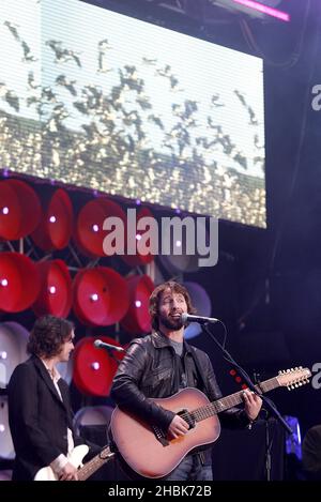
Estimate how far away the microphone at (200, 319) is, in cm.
981.5
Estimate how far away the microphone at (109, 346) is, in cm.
1125.9
